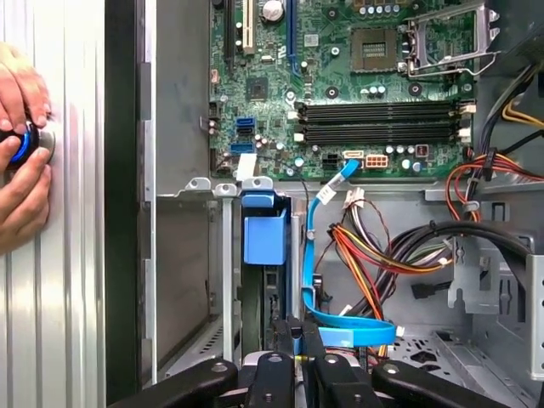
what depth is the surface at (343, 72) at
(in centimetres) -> about 31.8cm
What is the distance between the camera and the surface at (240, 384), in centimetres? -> about 10.7cm
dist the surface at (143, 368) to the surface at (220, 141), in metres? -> about 0.217m
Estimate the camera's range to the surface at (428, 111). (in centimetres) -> about 30.1cm
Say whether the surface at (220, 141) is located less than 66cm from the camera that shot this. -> yep
